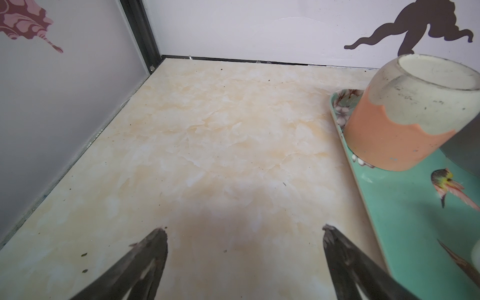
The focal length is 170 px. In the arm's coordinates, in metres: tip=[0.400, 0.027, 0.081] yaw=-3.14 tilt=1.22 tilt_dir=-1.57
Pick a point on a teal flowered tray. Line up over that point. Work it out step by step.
Teal flowered tray: at (412, 223)
Going straight down, the gripper lands at: (241, 264)
Gap right in the image ≈ 0.168 m
Gap up in the image ≈ 0.030 m
Image right, in the arm's axes = (cos(yaw), sin(yaw)) = (cos(-3.14), sin(-3.14)) = (-1.000, -0.002)
Image up, in the arm's axes = (-sin(yaw), cos(yaw)) = (0.002, -1.000)
Move = gap right · image right + gap up · image up = 0.168 · (-1.000, -0.002) + 0.030 · (0.002, -1.000) = (-0.168, -0.030) m
Target = tip + move = (0.400, 0.027) + (-0.168, -0.030) = (0.232, -0.003) m
Length of the move = √((-0.168)² + (-0.030)²) = 0.171 m
Lined up already (within 0.02 m)? 0.171 ≥ 0.02, so no
